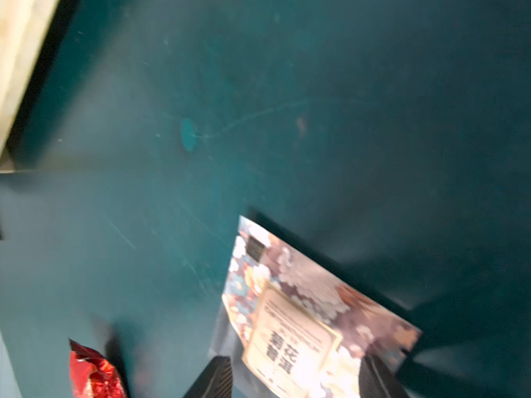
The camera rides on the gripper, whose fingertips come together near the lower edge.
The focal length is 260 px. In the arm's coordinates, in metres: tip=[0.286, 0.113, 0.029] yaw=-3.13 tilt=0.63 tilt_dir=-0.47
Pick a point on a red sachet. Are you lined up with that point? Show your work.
Red sachet: pixel (99, 393)
Going straight down, the gripper lands at: (313, 346)
Error right in the picture: about -0.186 m
Error up in the picture: about -0.102 m
Picture right, in the arm's axes = (cos(yaw), sin(yaw)) = (cos(-3.13), sin(-3.13)) = (-1.000, -0.012)
Picture up, in the arm's axes = (-sin(yaw), cos(yaw)) = (0.012, -1.000)
Move = error right * picture right + error up * picture up = -0.186 * (-1.000, -0.012) + (-0.102) * (0.012, -1.000) = (0.185, 0.104) m
Goal = tip + move = (0.286, 0.113) + (0.185, 0.104) = (0.471, 0.217) m
Length of the move = sqrt(0.185^2 + 0.104^2) = 0.212 m
Lined up (within 0.02 m)? 0.212 >= 0.02, so no
